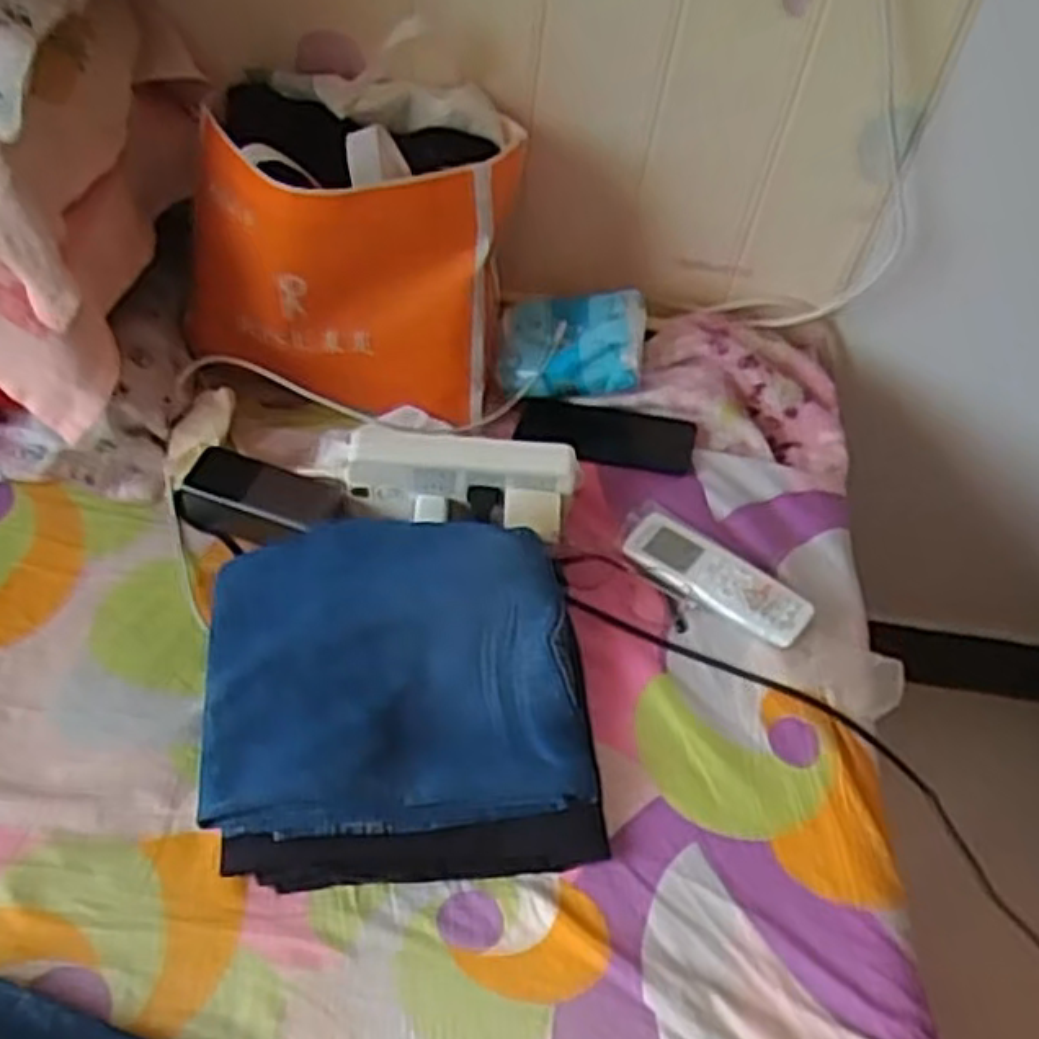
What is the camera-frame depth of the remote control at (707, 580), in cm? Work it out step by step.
Edges: (630, 529), (805, 631)
True size across the view ~ 16.6 cm
Size in pixels = sqrt((805 - 630)**2 + (631 - 529)**2) = 203 px
Focal length ~ 1060 px
Depth = focal length * true size / size in pixels = 1060 * 16.6 / 203 = 86.7 cm
